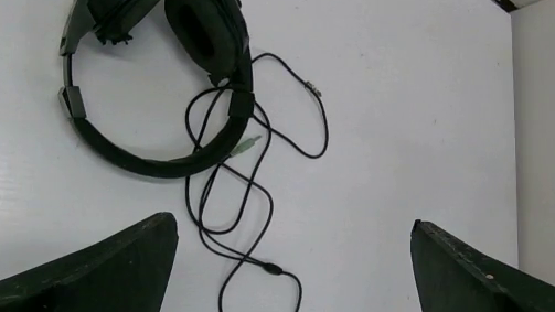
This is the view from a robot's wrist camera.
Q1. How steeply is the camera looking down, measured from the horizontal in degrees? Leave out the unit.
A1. 53

